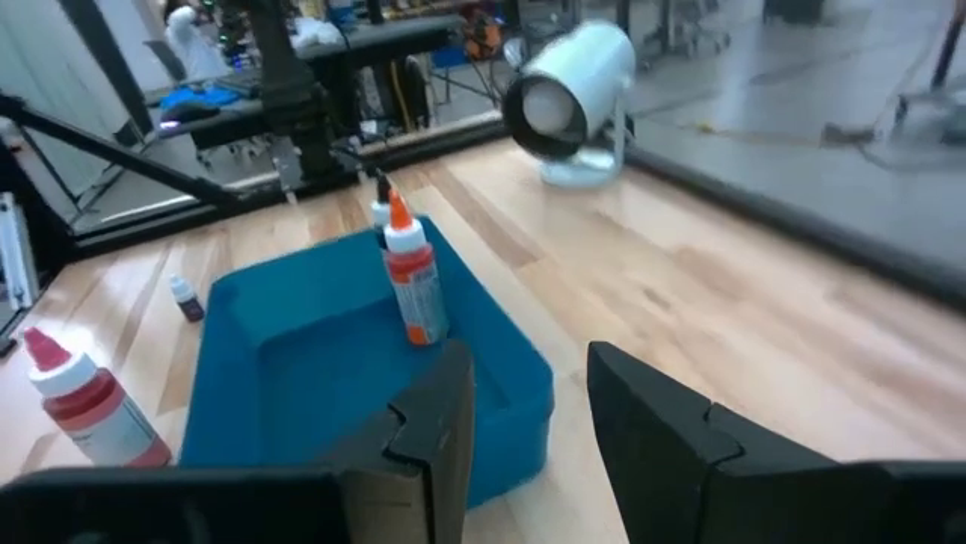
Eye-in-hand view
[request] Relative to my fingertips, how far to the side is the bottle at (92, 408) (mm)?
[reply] Left by 239 mm.
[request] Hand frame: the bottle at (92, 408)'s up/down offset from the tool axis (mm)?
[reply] Down by 116 mm.
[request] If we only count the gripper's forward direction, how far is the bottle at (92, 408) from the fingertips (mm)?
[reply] 141 mm.
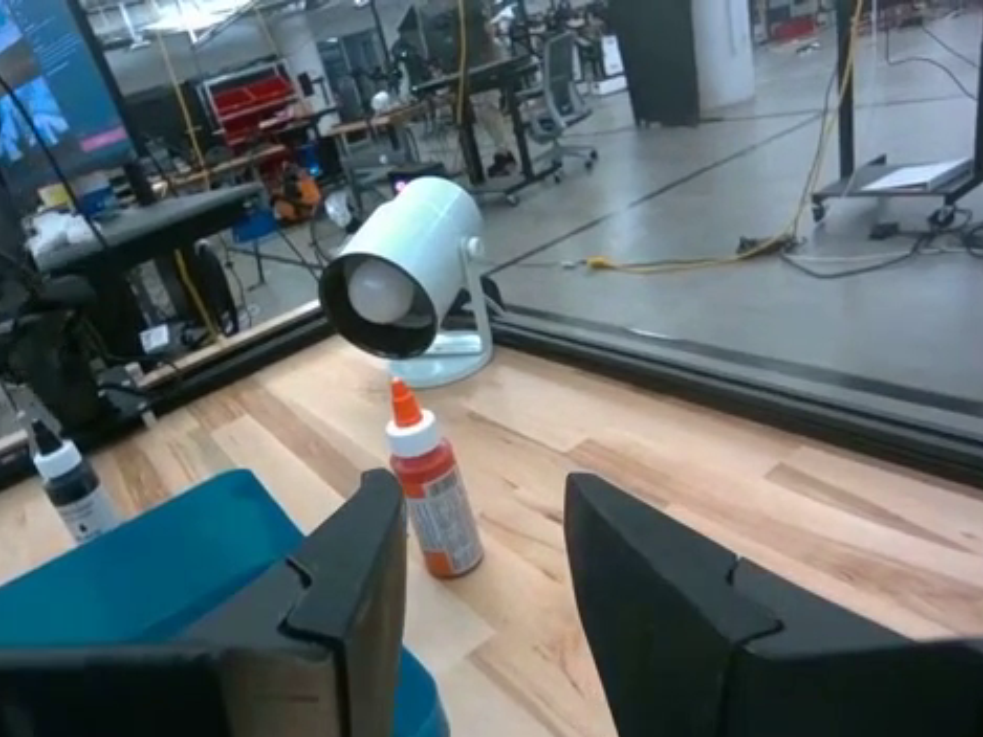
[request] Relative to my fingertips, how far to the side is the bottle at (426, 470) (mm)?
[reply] Left by 8 mm.
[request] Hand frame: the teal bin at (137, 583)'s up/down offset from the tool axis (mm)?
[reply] Down by 212 mm.
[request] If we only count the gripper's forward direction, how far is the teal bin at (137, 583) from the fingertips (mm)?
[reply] 256 mm.
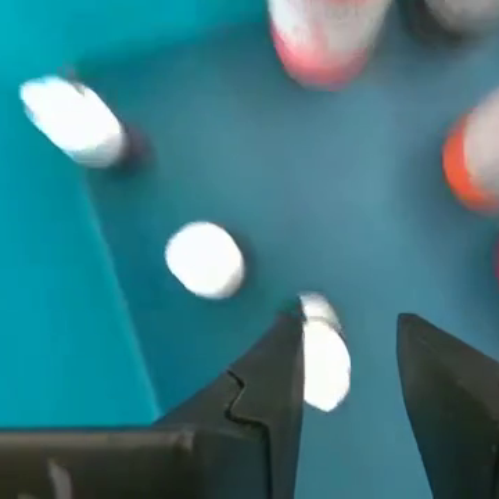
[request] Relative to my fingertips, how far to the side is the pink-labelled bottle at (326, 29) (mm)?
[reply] Left by 6 mm.
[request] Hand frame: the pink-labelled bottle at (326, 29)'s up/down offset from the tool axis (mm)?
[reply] Up by 69 mm.
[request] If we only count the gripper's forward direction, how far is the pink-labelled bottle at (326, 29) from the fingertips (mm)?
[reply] 40 mm.
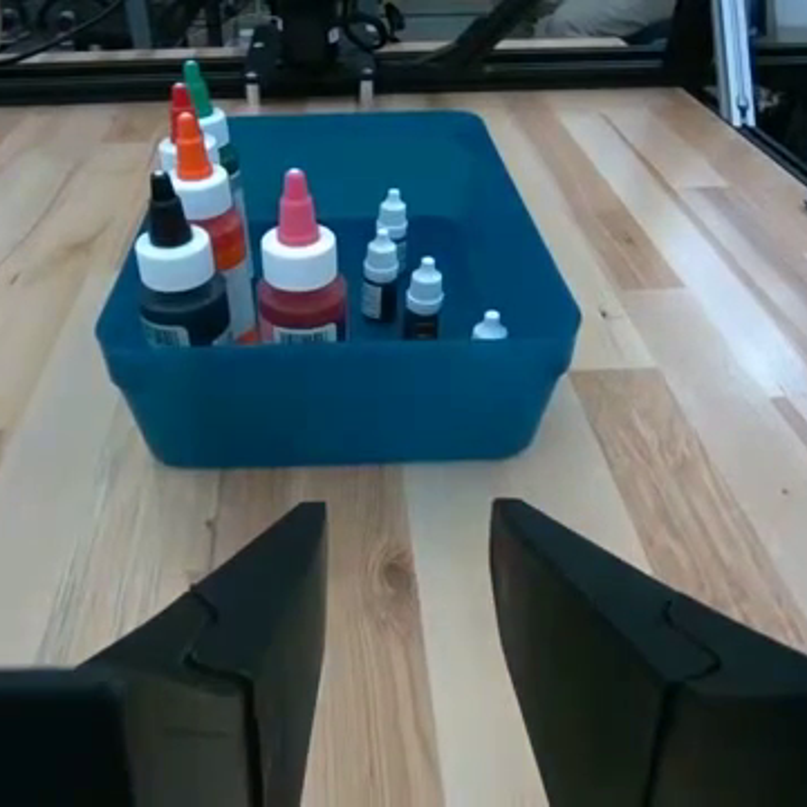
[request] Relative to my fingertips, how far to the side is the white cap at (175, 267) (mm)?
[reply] Left by 73 mm.
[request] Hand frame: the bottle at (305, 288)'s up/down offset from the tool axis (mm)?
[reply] Up by 7 mm.
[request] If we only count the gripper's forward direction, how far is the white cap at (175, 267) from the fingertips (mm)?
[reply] 168 mm.
